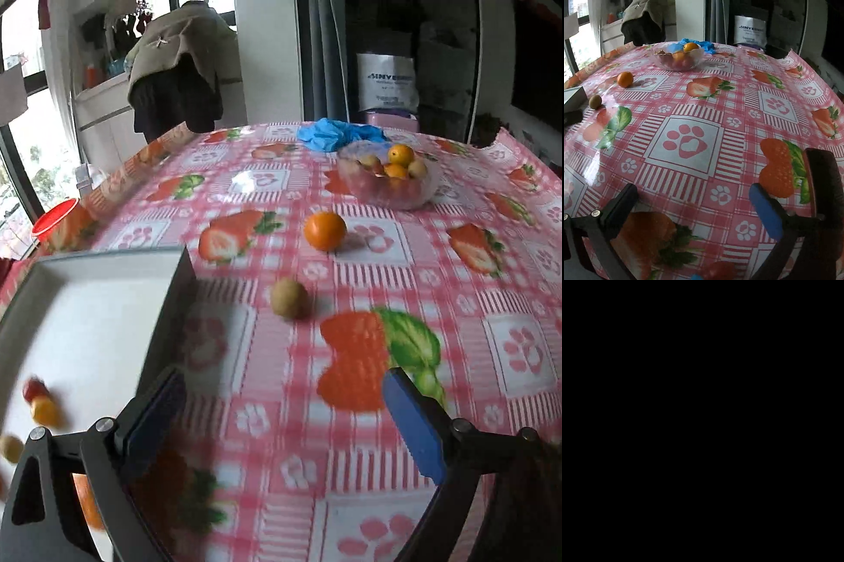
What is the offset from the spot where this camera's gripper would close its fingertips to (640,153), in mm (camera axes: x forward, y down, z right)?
(2, -30, -57)

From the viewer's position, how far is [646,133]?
14.6 centimetres

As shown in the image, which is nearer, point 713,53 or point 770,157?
point 770,157

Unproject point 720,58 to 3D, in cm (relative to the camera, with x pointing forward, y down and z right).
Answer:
(33.2, -23.6, 5.2)

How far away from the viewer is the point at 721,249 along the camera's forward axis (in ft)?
0.256

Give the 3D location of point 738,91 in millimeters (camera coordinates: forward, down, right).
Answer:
(215, -85, 62)

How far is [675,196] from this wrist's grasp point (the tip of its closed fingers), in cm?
2.7

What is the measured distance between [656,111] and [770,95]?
0.205 meters

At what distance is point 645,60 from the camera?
0.335 metres

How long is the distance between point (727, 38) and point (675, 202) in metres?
1.299

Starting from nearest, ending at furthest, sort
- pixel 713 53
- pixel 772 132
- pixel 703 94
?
pixel 772 132
pixel 703 94
pixel 713 53

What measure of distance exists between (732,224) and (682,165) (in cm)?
7.1

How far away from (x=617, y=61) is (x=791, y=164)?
0.611 m

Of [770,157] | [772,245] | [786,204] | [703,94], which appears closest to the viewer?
[772,245]

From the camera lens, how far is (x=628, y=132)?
147mm

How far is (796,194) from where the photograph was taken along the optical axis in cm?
10.8

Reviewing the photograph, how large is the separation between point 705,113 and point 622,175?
0.404ft

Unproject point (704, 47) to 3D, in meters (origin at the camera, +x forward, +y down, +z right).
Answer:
(0.388, -0.328, 0.011)

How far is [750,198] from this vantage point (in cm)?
10.3

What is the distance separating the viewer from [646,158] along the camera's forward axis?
4.97 inches

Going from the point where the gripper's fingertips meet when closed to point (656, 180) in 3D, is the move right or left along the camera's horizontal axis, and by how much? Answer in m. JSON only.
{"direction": "left", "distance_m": 0.034}

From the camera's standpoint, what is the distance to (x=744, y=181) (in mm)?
117

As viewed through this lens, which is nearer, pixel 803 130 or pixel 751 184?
pixel 751 184

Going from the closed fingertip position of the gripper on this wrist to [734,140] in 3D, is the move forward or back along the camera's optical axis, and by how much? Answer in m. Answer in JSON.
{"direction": "forward", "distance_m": 0.019}

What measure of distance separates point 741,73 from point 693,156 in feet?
0.801

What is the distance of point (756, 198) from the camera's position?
94mm
